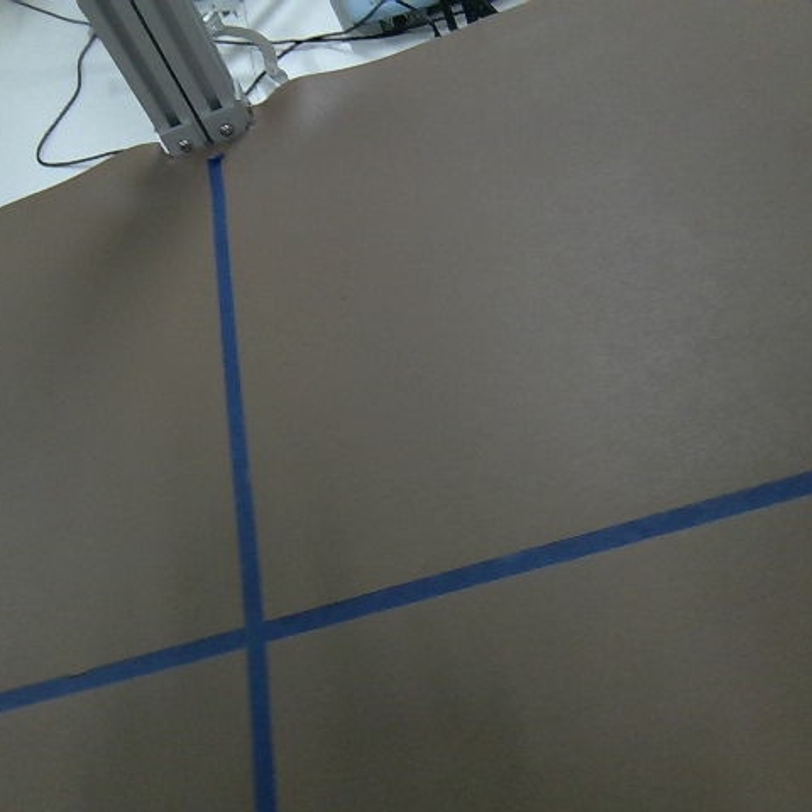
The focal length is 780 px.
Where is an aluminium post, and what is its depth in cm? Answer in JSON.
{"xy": [176, 76], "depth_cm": 53.4}
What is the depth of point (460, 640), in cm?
34.6
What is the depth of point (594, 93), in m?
0.50
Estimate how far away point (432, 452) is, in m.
0.40
